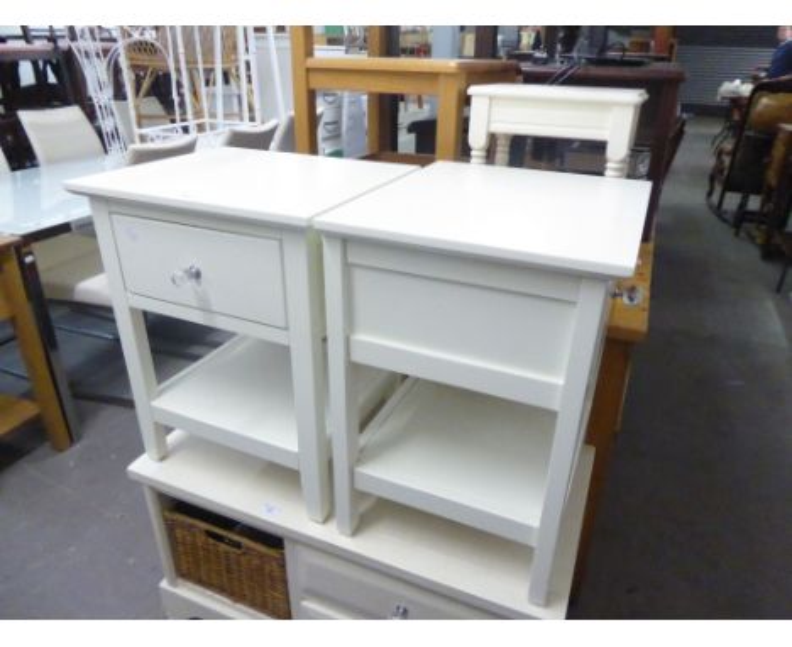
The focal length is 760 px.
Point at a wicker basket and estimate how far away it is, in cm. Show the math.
Pixel: (229, 559)
Edges: (165, 515), (288, 598)
Apparent size = √((288 - 165)² + (598 - 515)²) = 148 px
Physical size ≈ 29.0 cm
Depth = focal length × physical size / apparent size = 760 × 29.0 / 148 = 148.9 cm
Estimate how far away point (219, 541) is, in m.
1.47
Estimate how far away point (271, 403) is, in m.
1.42
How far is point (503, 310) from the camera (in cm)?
101.8
